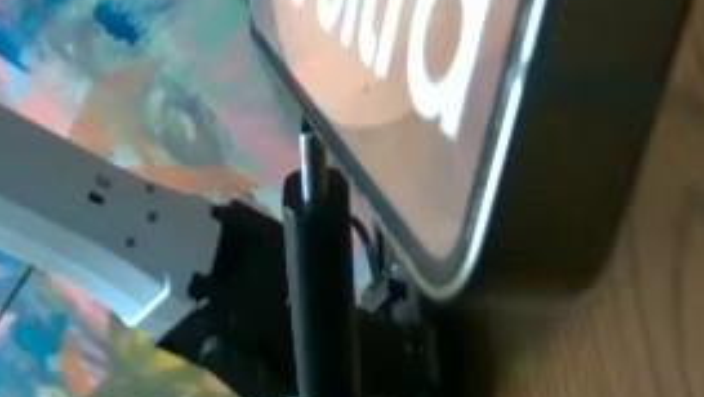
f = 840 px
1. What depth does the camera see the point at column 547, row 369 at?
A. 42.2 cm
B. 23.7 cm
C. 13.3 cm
A
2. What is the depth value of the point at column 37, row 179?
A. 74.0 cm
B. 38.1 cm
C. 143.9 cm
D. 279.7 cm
B
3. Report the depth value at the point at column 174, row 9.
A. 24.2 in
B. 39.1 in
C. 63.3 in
B
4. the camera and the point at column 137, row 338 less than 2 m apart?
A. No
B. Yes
B
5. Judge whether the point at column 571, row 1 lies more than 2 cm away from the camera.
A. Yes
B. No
A
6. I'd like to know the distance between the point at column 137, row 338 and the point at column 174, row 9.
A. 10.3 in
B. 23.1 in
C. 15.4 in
B
